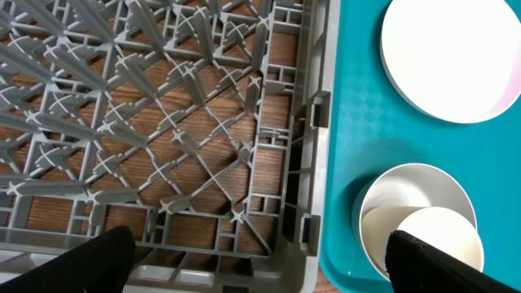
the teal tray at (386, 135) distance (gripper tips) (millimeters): 266
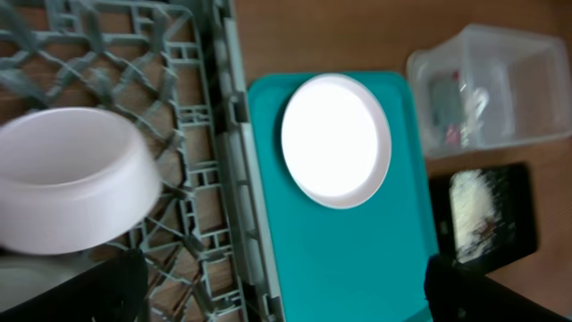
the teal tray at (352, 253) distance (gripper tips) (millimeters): 358
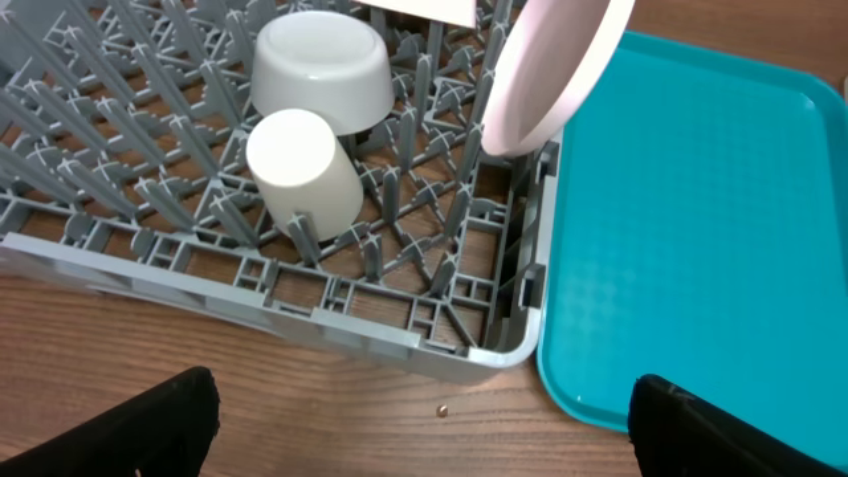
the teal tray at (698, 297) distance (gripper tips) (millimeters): 381
